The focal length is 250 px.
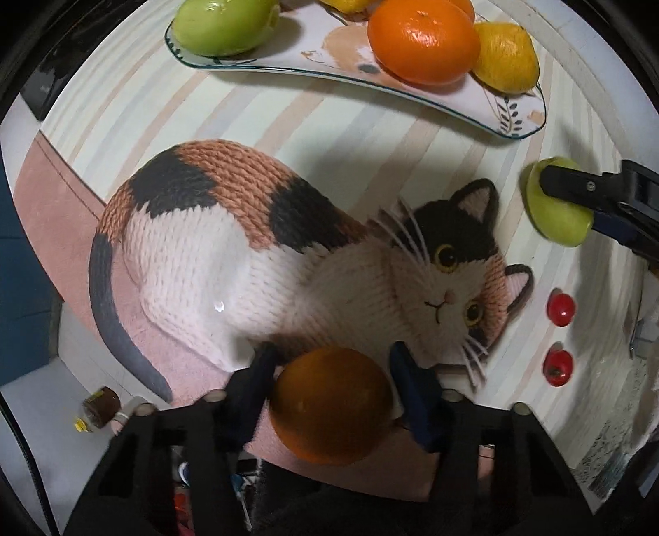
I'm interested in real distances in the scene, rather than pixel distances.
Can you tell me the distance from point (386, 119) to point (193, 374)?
184mm

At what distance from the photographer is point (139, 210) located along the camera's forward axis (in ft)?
0.37

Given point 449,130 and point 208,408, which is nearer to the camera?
point 208,408

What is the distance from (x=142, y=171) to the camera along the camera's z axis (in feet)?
0.36

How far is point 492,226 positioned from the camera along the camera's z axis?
13.3 cm

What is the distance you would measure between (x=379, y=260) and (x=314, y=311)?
0.04 metres

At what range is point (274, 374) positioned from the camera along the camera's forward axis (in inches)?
4.17

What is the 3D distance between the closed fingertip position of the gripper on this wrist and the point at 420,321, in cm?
5.1

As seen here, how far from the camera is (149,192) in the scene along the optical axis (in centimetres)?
11.2

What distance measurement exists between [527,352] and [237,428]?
196mm

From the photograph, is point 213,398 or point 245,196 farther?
point 245,196

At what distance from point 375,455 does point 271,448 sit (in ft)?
0.22

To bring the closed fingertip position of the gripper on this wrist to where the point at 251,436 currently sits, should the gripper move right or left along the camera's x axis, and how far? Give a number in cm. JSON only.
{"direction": "left", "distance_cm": 2.8}

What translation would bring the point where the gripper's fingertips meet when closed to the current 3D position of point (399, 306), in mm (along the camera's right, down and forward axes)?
(36, -21, 0)

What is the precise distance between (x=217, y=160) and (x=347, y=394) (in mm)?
128

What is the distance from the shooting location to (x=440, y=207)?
128mm

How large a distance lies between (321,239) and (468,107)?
0.13m

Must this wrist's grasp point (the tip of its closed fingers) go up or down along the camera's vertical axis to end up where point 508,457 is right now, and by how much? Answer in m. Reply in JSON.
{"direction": "down", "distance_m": 0.019}

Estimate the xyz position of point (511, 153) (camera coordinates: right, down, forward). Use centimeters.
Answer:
(13.0, -9.2, 13.1)

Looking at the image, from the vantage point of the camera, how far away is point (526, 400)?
0.490 feet

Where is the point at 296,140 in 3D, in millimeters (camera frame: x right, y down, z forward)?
(-18, -74, 118)

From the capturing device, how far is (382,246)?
0.13 metres

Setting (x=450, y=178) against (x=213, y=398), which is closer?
(x=213, y=398)

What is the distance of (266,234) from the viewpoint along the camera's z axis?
0.396ft

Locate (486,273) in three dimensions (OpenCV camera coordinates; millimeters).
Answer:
(95, -4, 134)
